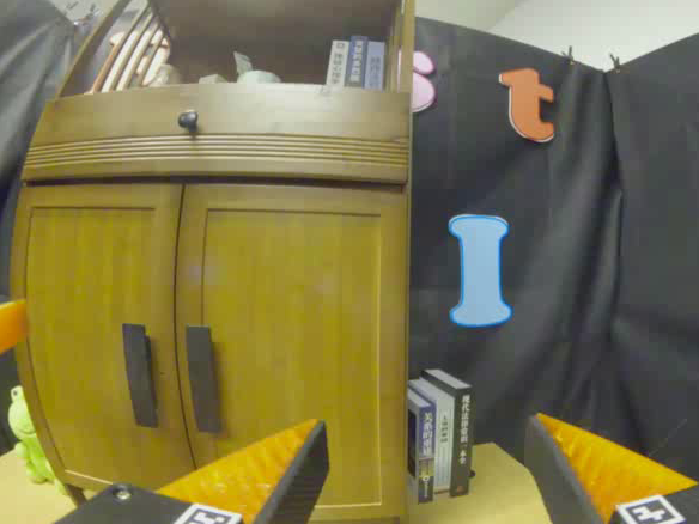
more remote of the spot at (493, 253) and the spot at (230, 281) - the spot at (493, 253)
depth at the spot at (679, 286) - 29.1 in
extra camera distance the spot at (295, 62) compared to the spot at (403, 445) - 16.3 in
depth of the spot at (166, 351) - 16.9 in
